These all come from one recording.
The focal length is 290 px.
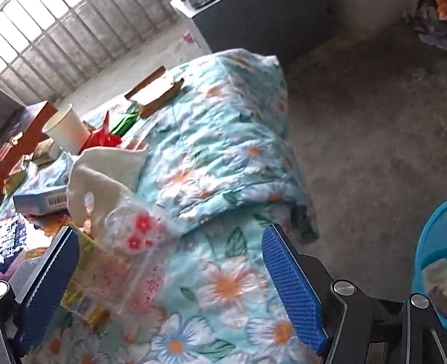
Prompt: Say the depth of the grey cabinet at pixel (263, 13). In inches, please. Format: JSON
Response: {"answer_in": 37.0}

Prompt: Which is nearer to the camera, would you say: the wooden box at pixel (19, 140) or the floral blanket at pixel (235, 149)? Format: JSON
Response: {"answer": "floral blanket"}

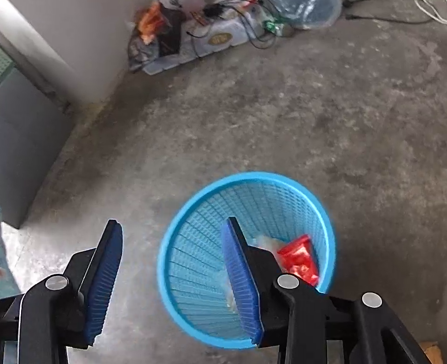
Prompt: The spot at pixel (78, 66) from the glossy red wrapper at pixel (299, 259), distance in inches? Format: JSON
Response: {"answer_in": 42.9}

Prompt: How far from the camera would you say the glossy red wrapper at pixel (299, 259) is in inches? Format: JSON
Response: {"answer_in": 17.9}

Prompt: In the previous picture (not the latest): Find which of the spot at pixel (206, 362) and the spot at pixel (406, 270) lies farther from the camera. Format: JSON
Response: {"answer": "spot at pixel (406, 270)"}

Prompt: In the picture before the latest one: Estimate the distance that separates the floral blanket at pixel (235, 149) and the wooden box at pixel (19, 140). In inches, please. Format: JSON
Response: {"answer_in": 39.9}

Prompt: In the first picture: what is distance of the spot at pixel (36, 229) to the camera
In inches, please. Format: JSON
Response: {"answer_in": 12.2}

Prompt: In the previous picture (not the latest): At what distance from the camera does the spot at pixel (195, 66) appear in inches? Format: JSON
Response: {"answer_in": 18.8}

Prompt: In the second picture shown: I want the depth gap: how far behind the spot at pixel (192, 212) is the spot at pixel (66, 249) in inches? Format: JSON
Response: {"answer_in": 13.5}

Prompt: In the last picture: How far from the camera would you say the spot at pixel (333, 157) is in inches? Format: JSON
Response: {"answer_in": 24.7}

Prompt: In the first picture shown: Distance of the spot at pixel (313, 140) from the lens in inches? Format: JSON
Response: {"answer_in": 35.0}

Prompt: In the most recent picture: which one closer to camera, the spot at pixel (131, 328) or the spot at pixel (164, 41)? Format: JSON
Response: {"answer": "spot at pixel (131, 328)"}

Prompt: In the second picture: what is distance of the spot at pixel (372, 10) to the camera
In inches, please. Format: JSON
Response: {"answer_in": 32.0}

